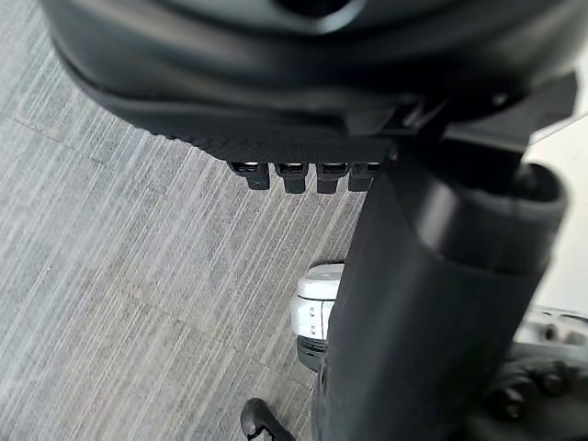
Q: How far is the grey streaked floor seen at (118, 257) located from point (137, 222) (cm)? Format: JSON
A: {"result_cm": 8.8}
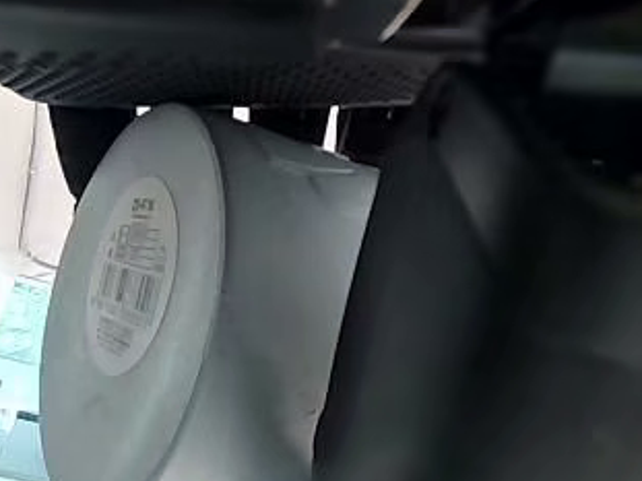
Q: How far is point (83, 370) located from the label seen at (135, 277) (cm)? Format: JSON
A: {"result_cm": 2.1}
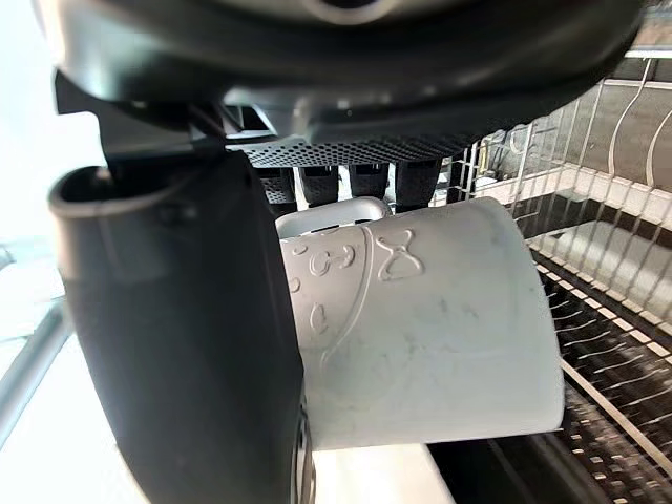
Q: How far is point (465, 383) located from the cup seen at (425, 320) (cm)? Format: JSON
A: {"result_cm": 1.8}
